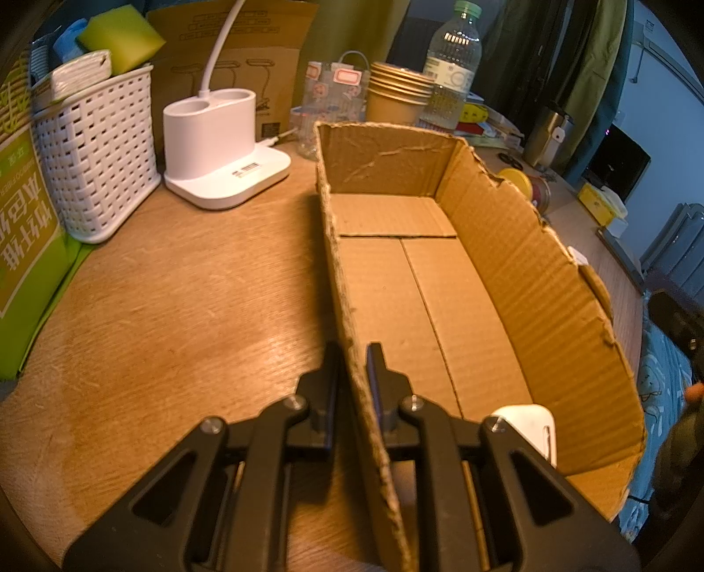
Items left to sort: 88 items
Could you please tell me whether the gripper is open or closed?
The gripper is open, with its jaws on either side of a cardboard wall.
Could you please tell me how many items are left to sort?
88 items
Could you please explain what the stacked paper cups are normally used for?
They are normally used for holding drinks.
Compared with point (484, 327), is point (408, 359) farther from the camera?
no
What's the distance from my viewpoint to the cardboard box near (519, 281) in millimeters?
147 mm
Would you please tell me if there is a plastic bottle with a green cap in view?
Yes, there is.
